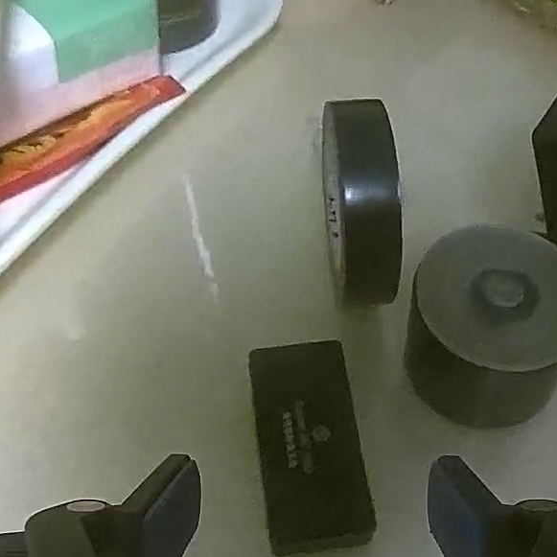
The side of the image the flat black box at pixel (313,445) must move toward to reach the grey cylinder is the right.
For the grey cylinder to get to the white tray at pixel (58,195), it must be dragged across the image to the left.
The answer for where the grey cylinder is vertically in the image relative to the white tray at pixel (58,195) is down.
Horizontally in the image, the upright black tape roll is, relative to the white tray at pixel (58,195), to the right.
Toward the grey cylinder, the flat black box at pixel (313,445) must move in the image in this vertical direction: up.
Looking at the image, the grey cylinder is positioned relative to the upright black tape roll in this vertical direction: down.
